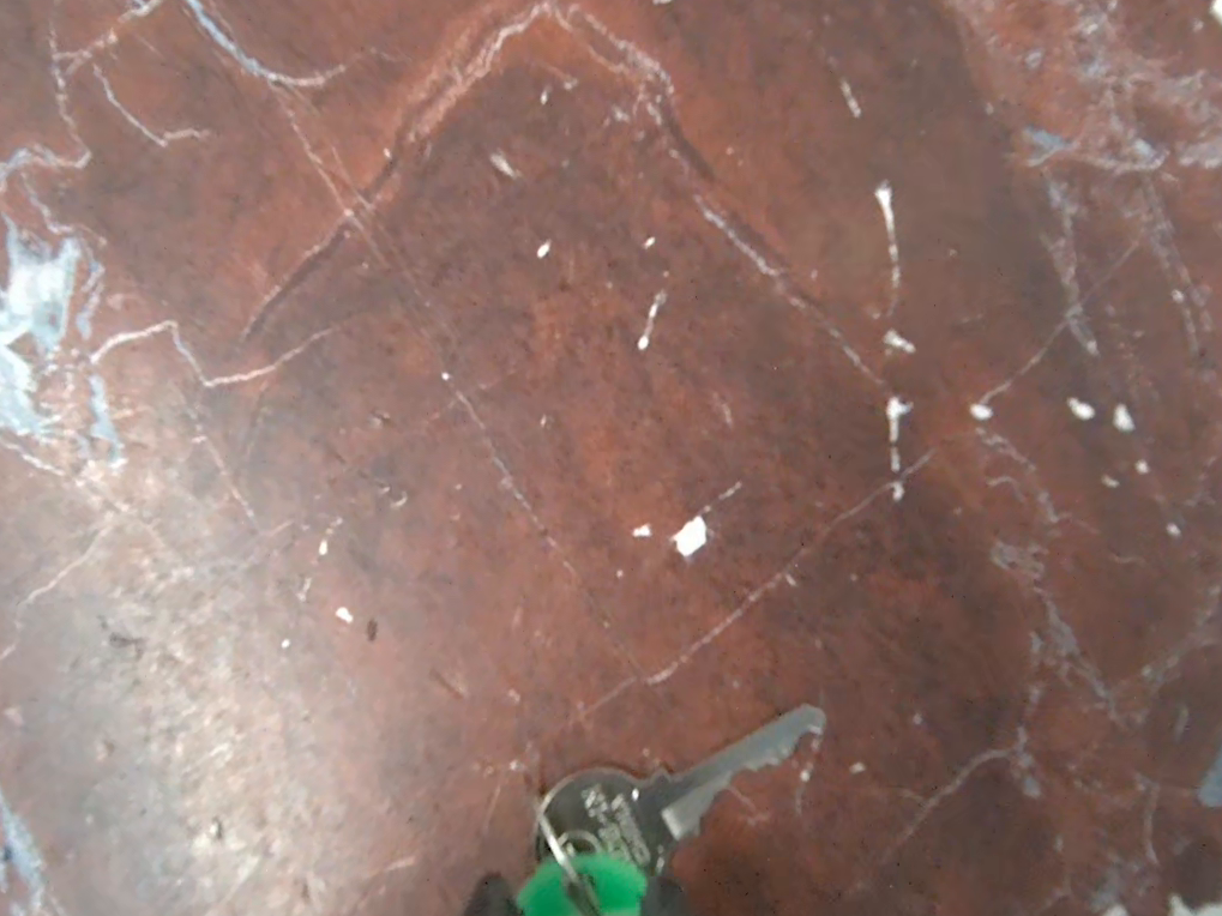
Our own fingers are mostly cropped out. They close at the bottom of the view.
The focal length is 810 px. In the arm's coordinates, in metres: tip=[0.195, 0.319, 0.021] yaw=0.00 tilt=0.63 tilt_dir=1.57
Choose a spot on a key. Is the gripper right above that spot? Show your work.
Key: at (691, 796)
Going straight down, the gripper lands at: (558, 881)
Error right in the image: about 0.017 m
Error up in the image: about 0.010 m
Image right, in the arm's axes = (cos(yaw), sin(yaw)) = (cos(0.00), sin(0.00)) = (1.000, 0.000)
Image up, in the arm's axes = (-sin(yaw), cos(yaw)) = (0.000, 1.000)
Move = error right * image right + error up * image up = 0.017 * (1.000, 0.000) + 0.010 * (0.000, 1.000) = (0.017, 0.010) m
New position = tip + move = (0.195, 0.319) + (0.017, 0.010) = (0.212, 0.329) m
Distance to move = sqrt(0.017^2 + 0.010^2) = 0.01972 m
Lined up (within 0.02 m)? 0.01972 < 0.02, so yes
